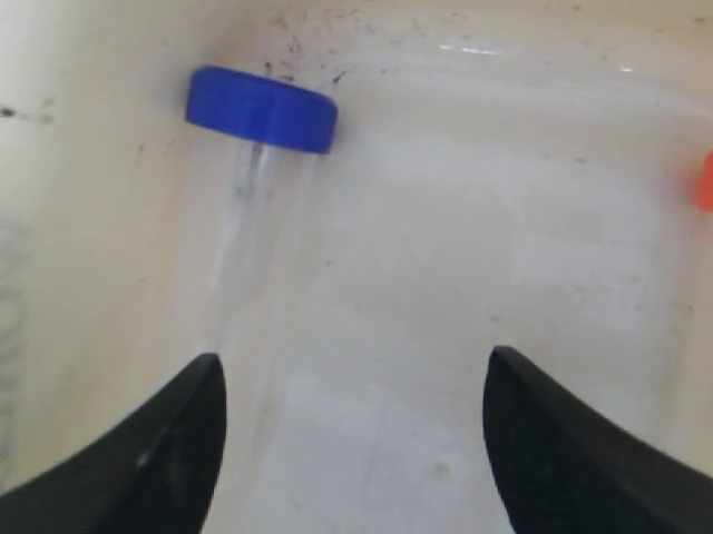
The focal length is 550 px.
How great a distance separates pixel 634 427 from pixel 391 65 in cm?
10.7

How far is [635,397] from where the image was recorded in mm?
134

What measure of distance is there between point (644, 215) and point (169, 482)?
0.115 meters

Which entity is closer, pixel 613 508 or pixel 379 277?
pixel 613 508

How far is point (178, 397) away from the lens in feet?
0.302

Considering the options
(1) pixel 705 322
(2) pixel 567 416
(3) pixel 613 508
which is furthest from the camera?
(1) pixel 705 322

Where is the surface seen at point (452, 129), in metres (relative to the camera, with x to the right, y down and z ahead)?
(0.024, -0.028, 0.138)

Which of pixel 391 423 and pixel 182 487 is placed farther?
pixel 391 423

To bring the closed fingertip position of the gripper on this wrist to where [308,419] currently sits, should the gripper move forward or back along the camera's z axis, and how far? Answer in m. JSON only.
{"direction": "forward", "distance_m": 0.032}

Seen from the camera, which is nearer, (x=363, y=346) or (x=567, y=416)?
(x=567, y=416)

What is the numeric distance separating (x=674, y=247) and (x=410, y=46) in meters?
0.079

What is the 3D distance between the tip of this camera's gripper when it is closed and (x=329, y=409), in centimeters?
3.4

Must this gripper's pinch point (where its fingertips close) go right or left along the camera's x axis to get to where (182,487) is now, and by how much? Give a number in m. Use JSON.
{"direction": "left", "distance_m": 0.027}

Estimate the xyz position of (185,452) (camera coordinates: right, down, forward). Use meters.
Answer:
(-0.027, 0.033, 0.088)

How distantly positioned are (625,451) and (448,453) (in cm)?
7.0

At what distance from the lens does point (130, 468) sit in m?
0.072

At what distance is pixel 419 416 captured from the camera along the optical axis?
0.477ft

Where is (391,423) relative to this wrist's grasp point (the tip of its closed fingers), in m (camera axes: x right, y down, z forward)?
(0.010, 0.016, 0.027)

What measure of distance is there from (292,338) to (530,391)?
7.1 cm

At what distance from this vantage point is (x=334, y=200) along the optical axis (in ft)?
0.475

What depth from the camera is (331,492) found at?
0.152m

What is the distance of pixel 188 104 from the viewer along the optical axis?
12.7 centimetres

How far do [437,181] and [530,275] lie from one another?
33 mm

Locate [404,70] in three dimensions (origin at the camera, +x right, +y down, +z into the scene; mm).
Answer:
(13, -43, 138)

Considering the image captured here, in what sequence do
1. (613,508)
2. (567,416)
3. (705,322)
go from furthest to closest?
(705,322) → (567,416) → (613,508)

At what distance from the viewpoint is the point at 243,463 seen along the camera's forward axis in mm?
157

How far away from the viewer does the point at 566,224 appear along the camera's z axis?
13.4cm
